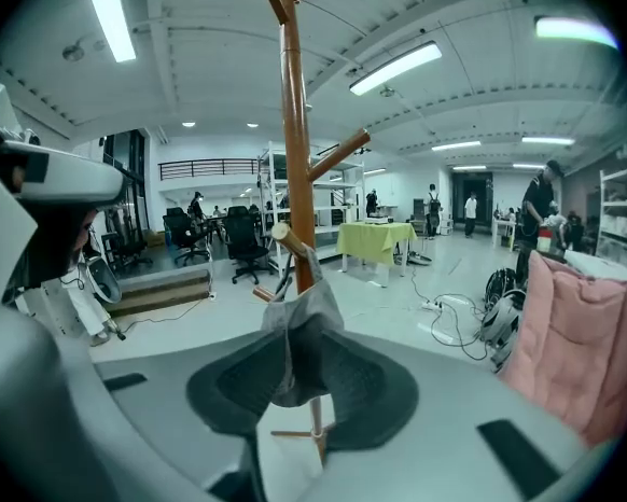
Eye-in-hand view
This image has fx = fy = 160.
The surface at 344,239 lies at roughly 2.2m from the camera.
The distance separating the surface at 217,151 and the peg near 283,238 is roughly 7.6m.
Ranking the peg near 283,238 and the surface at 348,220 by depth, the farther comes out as the surface at 348,220.
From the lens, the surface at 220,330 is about 1.2m away.
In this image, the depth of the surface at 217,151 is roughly 5.3m.
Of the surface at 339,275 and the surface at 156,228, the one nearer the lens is the surface at 339,275.
